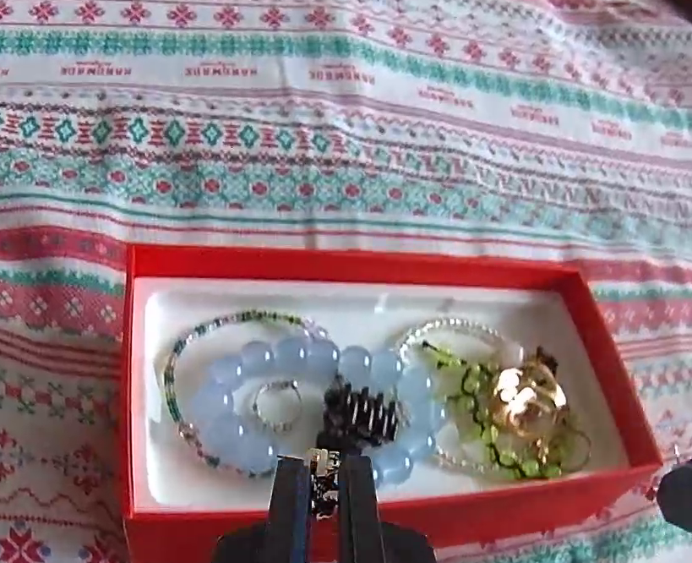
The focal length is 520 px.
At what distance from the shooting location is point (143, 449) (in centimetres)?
16.8

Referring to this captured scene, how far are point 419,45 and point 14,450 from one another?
0.349 m

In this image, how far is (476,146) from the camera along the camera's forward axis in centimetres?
36.8

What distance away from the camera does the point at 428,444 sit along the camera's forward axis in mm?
196

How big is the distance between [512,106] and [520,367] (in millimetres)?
242

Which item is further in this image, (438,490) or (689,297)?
(689,297)

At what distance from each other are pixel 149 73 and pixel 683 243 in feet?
1.169

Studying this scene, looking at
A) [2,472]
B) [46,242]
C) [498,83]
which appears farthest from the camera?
[498,83]

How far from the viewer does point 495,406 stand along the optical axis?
21.3 cm

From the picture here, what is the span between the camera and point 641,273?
1.103 ft

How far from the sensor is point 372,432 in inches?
7.28

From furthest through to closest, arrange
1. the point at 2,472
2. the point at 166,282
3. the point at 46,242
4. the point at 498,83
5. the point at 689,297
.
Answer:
the point at 498,83
the point at 689,297
the point at 46,242
the point at 166,282
the point at 2,472

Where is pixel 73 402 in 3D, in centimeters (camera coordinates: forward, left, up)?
(20.4, 9.7, -4.3)

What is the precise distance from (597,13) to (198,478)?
50.6cm

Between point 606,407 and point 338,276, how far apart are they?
4.57 inches

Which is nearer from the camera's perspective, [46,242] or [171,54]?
[46,242]

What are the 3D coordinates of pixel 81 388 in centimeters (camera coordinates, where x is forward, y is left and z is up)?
(20.9, 9.6, -3.8)

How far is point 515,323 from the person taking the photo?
0.244 meters

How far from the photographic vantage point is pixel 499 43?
0.427 m

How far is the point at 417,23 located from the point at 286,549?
392 millimetres

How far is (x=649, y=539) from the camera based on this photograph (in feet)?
0.744

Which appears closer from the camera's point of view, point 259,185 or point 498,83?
point 259,185

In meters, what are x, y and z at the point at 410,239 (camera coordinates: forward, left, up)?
(0.296, -0.031, 0.020)
